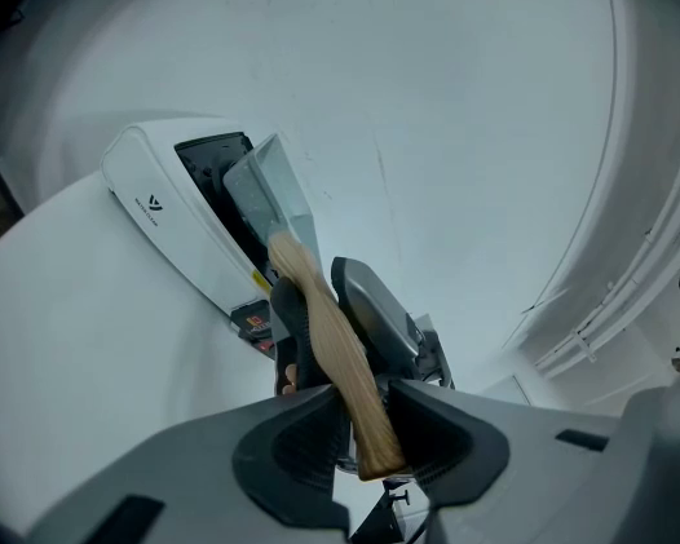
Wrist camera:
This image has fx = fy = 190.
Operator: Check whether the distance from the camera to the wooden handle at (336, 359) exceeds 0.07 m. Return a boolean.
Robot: True
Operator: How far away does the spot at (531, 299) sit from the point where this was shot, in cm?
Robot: 101.6 cm.
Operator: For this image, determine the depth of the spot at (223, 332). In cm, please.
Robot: 22.0 cm.
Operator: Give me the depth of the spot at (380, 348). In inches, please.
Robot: 3.9 in.
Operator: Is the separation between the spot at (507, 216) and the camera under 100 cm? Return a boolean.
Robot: True
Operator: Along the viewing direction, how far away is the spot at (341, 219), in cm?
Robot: 47.4 cm.
